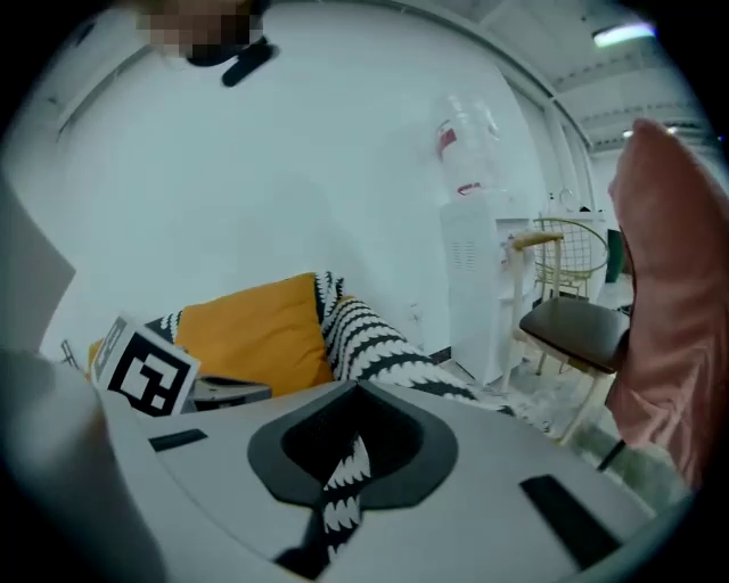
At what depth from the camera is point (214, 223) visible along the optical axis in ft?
1.75

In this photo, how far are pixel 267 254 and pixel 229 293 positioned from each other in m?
0.23

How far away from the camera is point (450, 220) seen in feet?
2.28

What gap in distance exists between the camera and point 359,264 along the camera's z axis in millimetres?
721

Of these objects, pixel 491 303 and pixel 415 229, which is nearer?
pixel 491 303

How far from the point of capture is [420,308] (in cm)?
83.8

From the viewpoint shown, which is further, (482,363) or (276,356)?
(482,363)

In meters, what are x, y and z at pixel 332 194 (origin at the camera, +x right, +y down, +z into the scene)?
(-0.124, -0.410, 0.631)

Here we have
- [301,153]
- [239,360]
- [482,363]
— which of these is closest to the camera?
[239,360]

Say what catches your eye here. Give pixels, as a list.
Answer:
- water dispenser (472, 262)

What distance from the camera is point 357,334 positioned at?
1.139 feet

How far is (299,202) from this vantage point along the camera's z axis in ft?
1.99

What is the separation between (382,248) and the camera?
730 millimetres

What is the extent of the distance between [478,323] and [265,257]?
37.41 inches

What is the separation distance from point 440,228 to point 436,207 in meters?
0.10

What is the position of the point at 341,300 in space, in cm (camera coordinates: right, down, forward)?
(-8.1, 1.7, 64.0)

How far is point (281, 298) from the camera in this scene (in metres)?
0.49

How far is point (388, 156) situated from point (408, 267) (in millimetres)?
514
